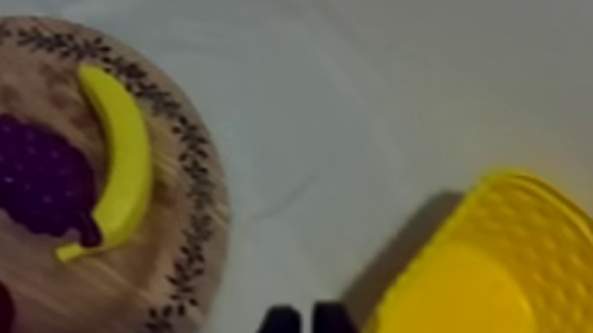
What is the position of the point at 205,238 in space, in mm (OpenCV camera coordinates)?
(-64, 51, 471)

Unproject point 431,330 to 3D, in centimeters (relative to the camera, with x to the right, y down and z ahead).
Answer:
(10.6, 13.0, 51.3)

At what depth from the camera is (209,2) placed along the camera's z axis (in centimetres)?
58.2

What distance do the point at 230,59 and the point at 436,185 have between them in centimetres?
20.9

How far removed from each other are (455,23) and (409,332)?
259 mm

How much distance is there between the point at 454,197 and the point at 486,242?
51mm

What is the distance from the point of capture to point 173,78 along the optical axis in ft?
1.751

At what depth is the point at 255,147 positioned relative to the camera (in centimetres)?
53.2

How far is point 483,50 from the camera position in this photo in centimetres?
54.5

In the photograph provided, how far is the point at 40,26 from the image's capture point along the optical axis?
49.8 centimetres

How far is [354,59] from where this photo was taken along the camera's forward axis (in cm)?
61.1

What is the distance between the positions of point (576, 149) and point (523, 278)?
0.122m

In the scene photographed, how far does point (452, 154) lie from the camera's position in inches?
23.73

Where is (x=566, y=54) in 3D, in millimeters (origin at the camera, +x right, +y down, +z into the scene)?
(214, -90, 499)

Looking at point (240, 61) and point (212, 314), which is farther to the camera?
point (240, 61)

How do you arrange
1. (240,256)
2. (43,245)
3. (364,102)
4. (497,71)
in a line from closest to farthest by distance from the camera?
(43,245), (240,256), (497,71), (364,102)

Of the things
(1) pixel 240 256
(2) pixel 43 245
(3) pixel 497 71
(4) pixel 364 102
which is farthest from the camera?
(4) pixel 364 102

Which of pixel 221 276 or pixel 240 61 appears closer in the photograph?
pixel 221 276

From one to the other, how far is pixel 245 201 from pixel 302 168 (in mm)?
59

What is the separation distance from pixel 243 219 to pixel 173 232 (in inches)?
2.31

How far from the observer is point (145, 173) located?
451mm

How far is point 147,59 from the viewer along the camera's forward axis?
1.703 ft

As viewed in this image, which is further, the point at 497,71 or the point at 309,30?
the point at 309,30
